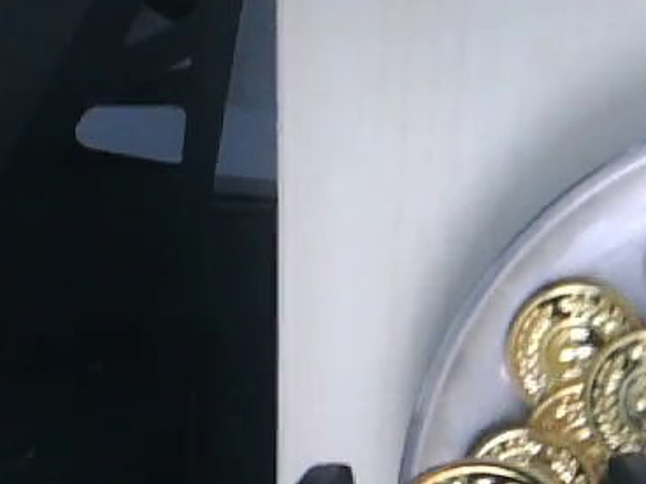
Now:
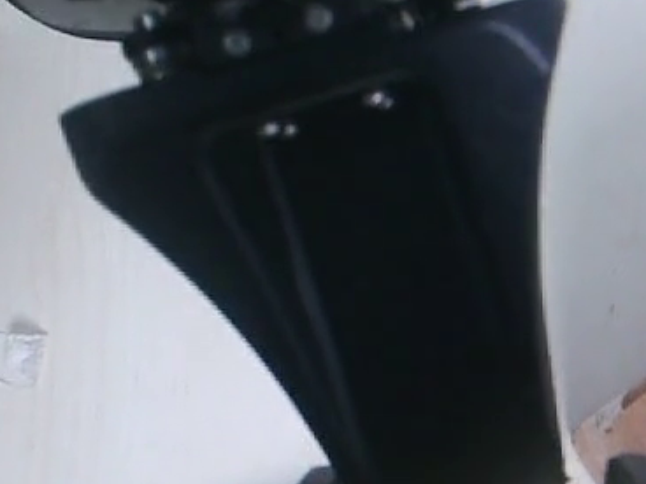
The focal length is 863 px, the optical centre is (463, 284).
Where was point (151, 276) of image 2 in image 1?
out of view
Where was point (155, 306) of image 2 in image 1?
out of view
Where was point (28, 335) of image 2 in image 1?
out of view
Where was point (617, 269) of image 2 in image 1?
out of view
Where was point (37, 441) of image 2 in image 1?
out of view
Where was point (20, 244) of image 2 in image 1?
out of view
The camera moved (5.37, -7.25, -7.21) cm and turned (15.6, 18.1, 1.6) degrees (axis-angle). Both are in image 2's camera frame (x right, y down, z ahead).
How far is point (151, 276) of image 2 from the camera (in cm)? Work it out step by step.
Match in image 1: out of view, so can't triangulate
Depth ≈ 33.2 cm
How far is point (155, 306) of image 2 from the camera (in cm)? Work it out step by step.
Match in image 1: out of view, so can't triangulate
Depth ≈ 32.8 cm
